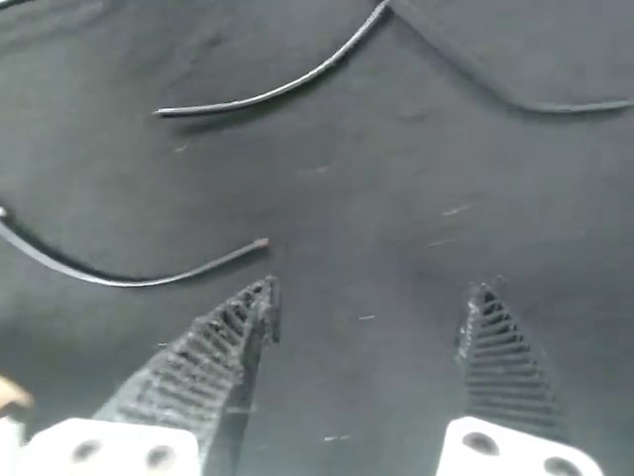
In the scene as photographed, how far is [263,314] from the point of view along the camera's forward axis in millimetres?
115

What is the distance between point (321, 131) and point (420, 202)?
50mm

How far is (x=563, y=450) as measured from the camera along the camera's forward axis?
74 millimetres

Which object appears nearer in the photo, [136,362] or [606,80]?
[606,80]

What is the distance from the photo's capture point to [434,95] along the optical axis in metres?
0.18

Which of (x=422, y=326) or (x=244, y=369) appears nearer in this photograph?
(x=244, y=369)

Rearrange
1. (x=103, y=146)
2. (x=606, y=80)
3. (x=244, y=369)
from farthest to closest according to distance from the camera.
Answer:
(x=103, y=146) → (x=606, y=80) → (x=244, y=369)

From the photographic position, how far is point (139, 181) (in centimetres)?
19.4

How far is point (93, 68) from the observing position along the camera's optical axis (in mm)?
195

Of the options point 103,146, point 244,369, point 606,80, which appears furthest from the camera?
point 103,146

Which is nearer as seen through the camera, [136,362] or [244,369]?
[244,369]

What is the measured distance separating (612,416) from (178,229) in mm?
189

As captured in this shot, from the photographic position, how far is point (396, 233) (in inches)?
7.17

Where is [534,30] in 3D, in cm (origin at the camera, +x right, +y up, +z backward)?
(8.7, 7.8, -17.5)

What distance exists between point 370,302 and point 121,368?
0.367 feet

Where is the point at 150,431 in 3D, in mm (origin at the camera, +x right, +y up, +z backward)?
(-27, -34, -76)

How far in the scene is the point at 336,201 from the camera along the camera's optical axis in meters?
0.18

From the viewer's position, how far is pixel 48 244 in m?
0.20

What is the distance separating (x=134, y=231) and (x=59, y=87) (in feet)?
0.23

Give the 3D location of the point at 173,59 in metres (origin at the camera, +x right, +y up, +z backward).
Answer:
(-0.058, 0.072, -0.191)

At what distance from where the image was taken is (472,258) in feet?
0.59

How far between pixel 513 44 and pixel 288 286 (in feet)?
0.43

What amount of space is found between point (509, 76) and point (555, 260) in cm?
7.4
